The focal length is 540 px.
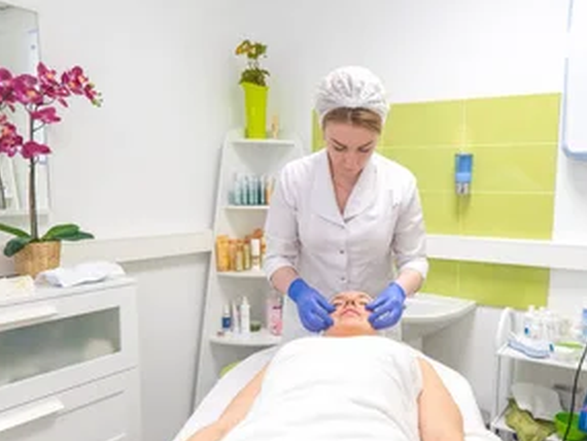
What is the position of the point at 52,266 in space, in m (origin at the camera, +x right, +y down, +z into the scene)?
(-0.75, 0.16, 1.84)

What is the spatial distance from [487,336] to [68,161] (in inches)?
69.5

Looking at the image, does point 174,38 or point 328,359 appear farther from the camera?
point 174,38

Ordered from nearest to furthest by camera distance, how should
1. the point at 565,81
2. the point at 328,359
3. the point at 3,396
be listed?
the point at 328,359 → the point at 3,396 → the point at 565,81

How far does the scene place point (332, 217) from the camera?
1734 mm

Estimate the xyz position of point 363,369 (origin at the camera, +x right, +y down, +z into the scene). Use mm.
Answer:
(137, 287, 1010)

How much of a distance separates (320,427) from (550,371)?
4.98 feet

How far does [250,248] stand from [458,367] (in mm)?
1113

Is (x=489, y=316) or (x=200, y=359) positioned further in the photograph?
(x=200, y=359)

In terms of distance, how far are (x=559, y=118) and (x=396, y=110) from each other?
70 centimetres

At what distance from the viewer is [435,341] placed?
7.64 ft

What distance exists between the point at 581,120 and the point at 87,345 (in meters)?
1.87

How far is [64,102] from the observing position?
1958 millimetres

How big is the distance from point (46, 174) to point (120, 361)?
0.71m

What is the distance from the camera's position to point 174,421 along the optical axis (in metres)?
2.54

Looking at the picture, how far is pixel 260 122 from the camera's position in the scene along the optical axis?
2.65 metres

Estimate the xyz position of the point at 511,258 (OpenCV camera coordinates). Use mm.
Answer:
(889, 156, 2101)

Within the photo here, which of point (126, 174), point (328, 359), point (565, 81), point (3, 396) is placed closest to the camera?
point (328, 359)

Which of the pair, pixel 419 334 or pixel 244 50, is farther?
pixel 244 50

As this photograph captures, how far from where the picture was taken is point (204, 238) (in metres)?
2.59

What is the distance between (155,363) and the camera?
2447 mm

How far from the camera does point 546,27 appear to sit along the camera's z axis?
2056mm

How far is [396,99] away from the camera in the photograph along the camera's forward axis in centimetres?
244
